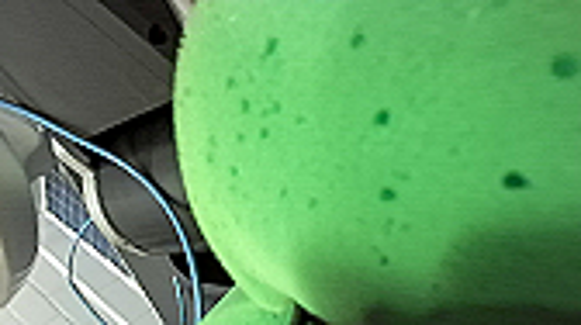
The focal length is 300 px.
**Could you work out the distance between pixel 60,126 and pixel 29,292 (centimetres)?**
97.2 cm

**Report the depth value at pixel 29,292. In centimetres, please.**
86.1 cm

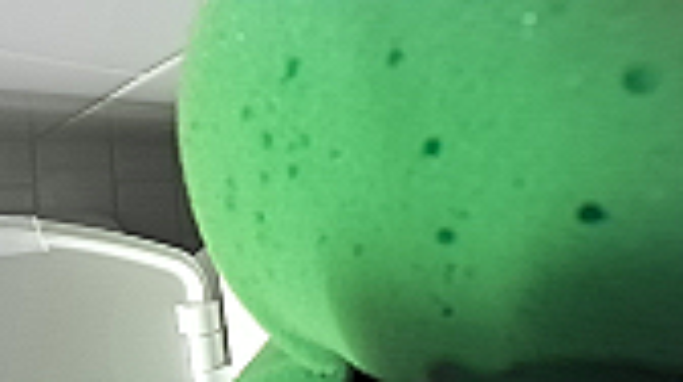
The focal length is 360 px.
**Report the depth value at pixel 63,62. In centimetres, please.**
27.5 cm

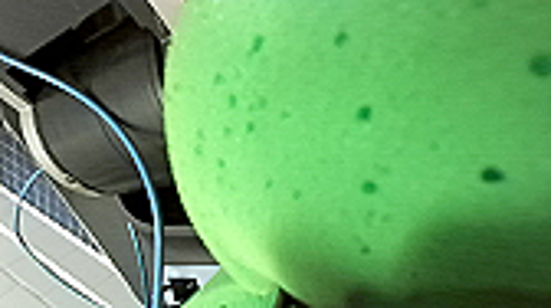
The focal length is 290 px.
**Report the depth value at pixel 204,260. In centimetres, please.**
28.0 cm

